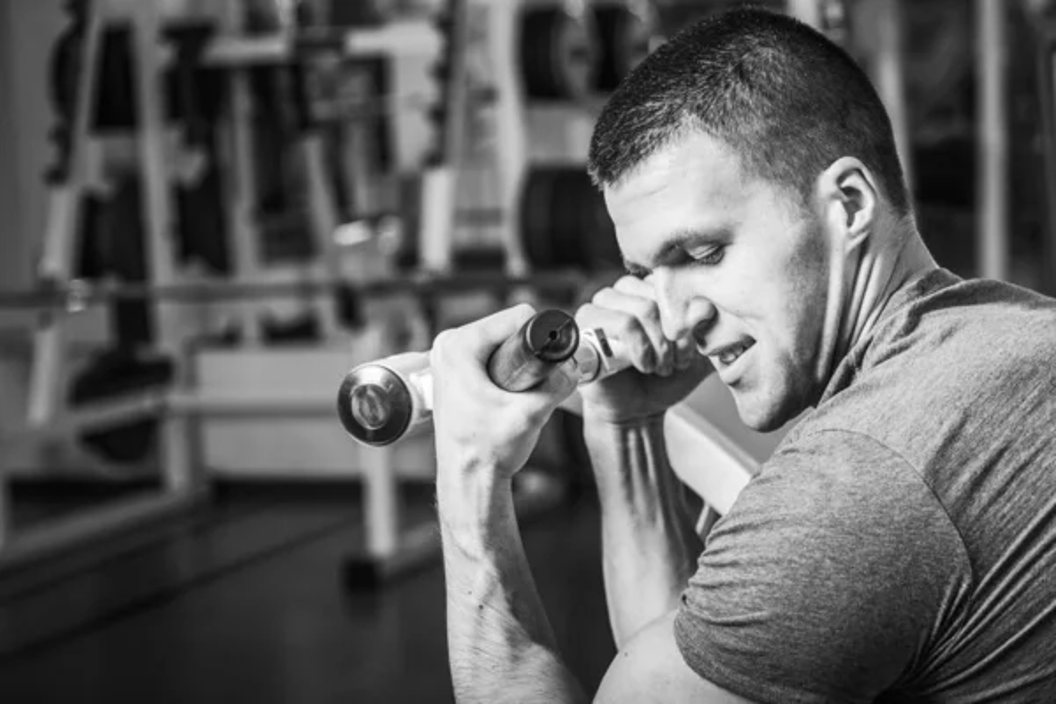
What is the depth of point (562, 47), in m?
4.02
